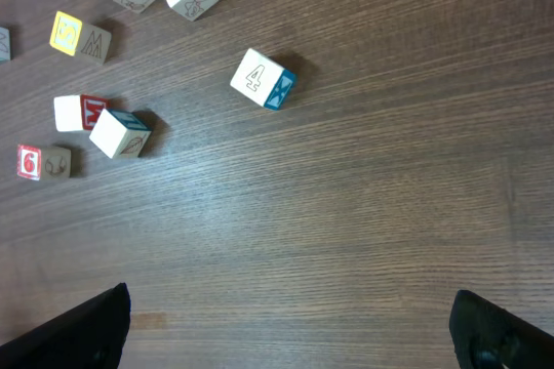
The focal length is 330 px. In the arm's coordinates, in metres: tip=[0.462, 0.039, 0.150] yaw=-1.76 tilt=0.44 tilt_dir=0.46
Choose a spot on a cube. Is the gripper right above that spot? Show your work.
Cube: at (121, 133)
Going straight down, the gripper lands at: (350, 213)
Gap right in the image ~ -0.181 m
Gap up in the image ~ 0.061 m
Image right, in the arm's axes = (cos(yaw), sin(yaw)) = (cos(-1.76), sin(-1.76)) = (-0.188, -0.982)
Image up, in the arm's axes = (-sin(yaw), cos(yaw)) = (0.982, -0.188)
Move = gap right * image right + gap up * image up = -0.181 * (-0.188, -0.982) + 0.061 * (0.982, -0.188) = (0.094, 0.166) m
New position = tip + move = (0.462, 0.039) + (0.094, 0.166) = (0.556, 0.205) m
Length of the move = sqrt(0.094**2 + 0.166**2) = 0.191 m
Lined up (within 0.02 m)? 0.191 >= 0.02, so no
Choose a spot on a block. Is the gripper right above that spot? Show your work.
Block: at (263, 80)
Going straight down, the gripper lands at: (350, 213)
Gap right in the image ~ -0.058 m
Gap up in the image ~ 0.095 m
Image right, in the arm's axes = (cos(yaw), sin(yaw)) = (cos(-1.76), sin(-1.76)) = (-0.188, -0.982)
Image up, in the arm's axes = (-sin(yaw), cos(yaw)) = (0.982, -0.188)
Move = gap right * image right + gap up * image up = -0.058 * (-0.188, -0.982) + 0.095 * (0.982, -0.188) = (0.104, 0.039) m
New position = tip + move = (0.462, 0.039) + (0.104, 0.039) = (0.566, 0.078) m
Length of the move = sqrt(0.104**2 + 0.039**2) = 0.111 m
Lined up (within 0.02 m)? 0.111 >= 0.02, so no
